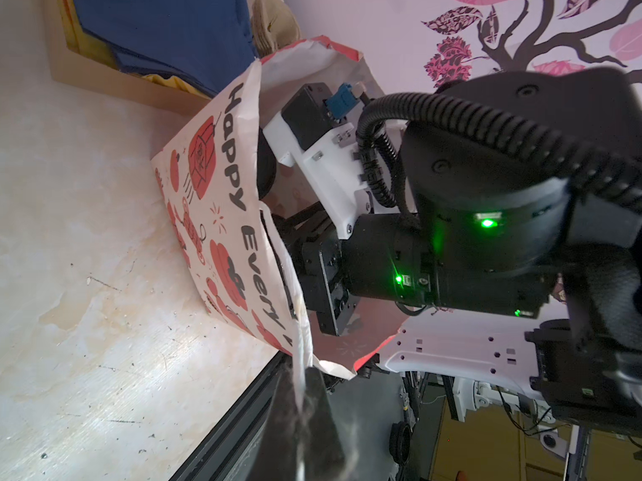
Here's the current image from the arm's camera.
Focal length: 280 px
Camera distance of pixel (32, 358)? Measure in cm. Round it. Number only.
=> 23
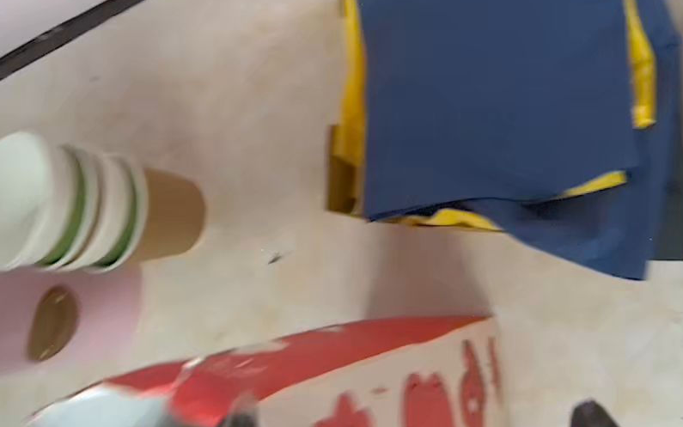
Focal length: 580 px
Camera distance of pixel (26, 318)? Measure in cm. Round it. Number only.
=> 51
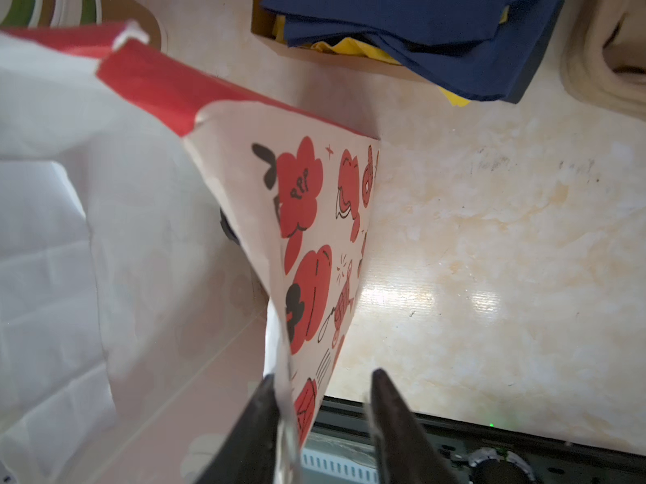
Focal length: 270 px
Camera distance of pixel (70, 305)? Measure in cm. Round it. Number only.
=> 14
